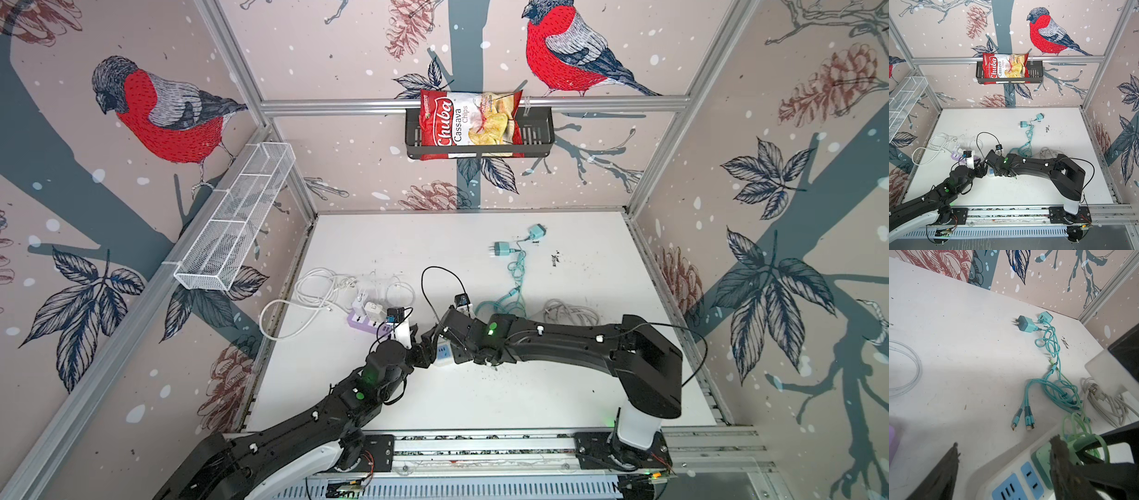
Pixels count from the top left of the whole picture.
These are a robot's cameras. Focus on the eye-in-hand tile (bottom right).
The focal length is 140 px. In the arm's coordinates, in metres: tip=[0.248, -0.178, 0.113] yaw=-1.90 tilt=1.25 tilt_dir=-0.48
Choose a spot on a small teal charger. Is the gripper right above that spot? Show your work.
Small teal charger: at (1027, 324)
Where the gripper would land: (965, 478)
Error right in the picture ≈ 0.116 m
Error up in the picture ≈ 0.351 m
Picture right, in the arm's axes = (cos(yaw), sin(yaw)) = (cos(-1.90), sin(-1.90)) = (-0.323, -0.946)
Picture up, in the arm's axes = (-sin(yaw), cos(yaw)) = (0.946, -0.323)
Move = error right × picture right + error up × picture up = 0.116 × (-0.323, -0.946) + 0.351 × (0.946, -0.323) = (0.295, -0.223) m
New position = tip + move = (0.248, -0.178) + (0.295, -0.223) = (0.543, -0.401) m
Distance to move = √(0.295² + (-0.223)²) = 0.370 m
Lined up (within 0.02 m)? 0.370 ≥ 0.02, so no
